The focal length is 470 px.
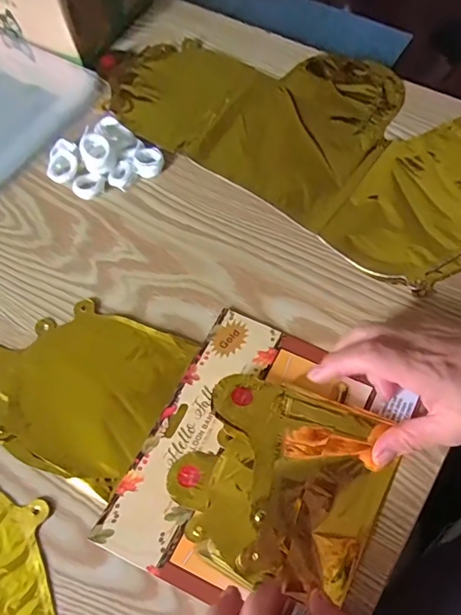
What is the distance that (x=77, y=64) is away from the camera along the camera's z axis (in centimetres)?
54.2

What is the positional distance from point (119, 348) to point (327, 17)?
45.8 cm

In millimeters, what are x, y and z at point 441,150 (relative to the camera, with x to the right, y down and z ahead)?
(189, -132, 439)

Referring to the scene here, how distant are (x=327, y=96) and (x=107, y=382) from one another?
351mm

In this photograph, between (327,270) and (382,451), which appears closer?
(382,451)

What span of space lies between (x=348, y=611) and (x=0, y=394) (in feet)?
0.95

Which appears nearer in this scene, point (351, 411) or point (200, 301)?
point (351, 411)

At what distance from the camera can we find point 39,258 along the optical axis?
0.42 m

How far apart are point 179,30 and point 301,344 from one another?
1.271 feet

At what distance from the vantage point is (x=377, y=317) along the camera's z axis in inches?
14.33

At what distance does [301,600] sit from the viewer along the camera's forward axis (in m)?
0.26

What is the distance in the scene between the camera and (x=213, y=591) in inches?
10.53

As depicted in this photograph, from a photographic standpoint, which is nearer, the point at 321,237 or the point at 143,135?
the point at 321,237

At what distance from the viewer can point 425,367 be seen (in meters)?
0.27

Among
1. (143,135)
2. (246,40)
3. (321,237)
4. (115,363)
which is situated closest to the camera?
(115,363)

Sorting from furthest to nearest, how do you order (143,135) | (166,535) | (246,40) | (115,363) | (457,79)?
(457,79)
(246,40)
(143,135)
(115,363)
(166,535)

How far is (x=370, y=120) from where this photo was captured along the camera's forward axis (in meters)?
0.49

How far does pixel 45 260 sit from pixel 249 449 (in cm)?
24.2

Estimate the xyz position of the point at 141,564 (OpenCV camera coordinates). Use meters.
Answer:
(-0.057, 0.165, 0.280)

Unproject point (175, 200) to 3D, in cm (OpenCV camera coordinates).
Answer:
(-4.6, -8.7, 44.6)

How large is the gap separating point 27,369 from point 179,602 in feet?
0.68

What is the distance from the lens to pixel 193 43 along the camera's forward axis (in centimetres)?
54.6

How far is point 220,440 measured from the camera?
31.8 cm
